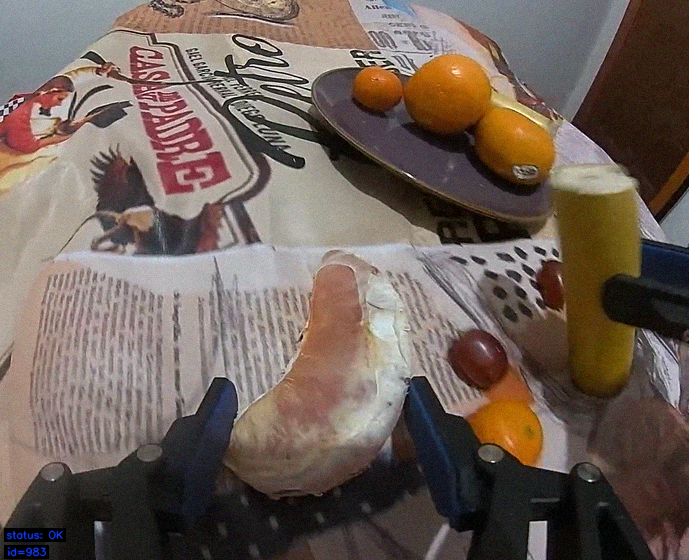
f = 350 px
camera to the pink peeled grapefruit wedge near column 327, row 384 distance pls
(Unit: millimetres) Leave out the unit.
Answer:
106
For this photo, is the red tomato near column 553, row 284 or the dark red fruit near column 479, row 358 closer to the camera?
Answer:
dark red fruit
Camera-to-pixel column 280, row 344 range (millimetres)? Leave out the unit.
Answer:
133
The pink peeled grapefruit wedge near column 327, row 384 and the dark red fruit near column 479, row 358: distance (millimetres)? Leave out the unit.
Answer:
66
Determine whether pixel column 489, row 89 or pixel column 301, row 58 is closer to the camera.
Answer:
pixel column 489, row 89
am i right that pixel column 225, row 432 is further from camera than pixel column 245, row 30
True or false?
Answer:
false
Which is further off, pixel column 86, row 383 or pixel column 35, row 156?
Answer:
pixel column 35, row 156
